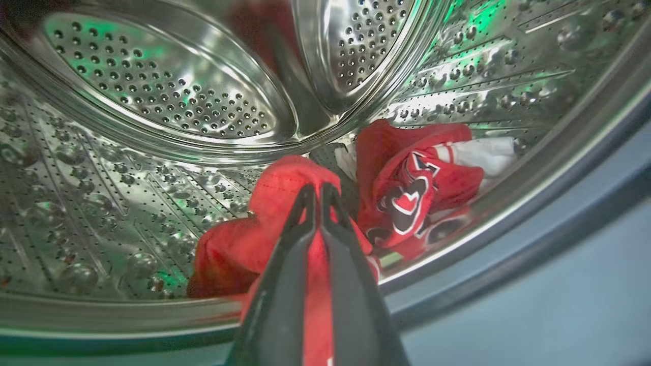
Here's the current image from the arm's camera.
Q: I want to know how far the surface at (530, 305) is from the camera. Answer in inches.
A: 5.2
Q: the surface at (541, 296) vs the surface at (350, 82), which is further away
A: surface at (350, 82)
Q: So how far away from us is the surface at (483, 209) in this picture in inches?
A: 7.2
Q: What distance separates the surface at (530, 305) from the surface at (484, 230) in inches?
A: 2.0
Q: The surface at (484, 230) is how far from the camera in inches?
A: 6.7
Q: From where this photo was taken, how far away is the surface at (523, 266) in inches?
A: 5.6
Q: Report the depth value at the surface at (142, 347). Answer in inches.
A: 5.0
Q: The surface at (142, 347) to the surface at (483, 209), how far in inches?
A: 9.1
